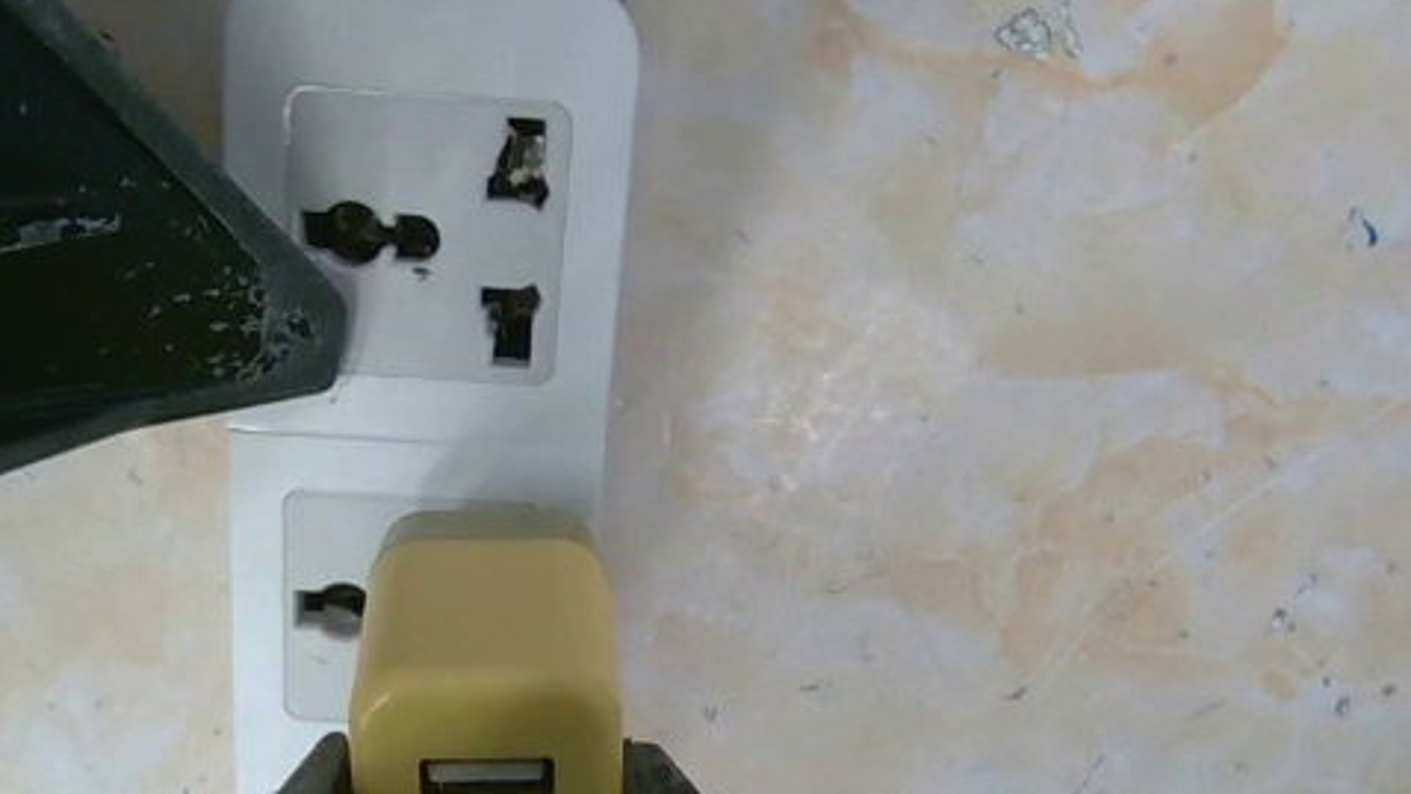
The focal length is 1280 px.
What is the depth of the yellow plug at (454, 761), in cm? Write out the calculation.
Physical size: about 2.5 cm
Edge pixels: (352, 761), (621, 761)
Apparent size = 621 - 352 = 269 px
Depth = focal length * physical size / apparent size = 1280 * 2.5 / 269 = 11.9 cm
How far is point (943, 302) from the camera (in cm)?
18.6
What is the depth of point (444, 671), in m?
0.12
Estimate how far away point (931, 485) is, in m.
0.20
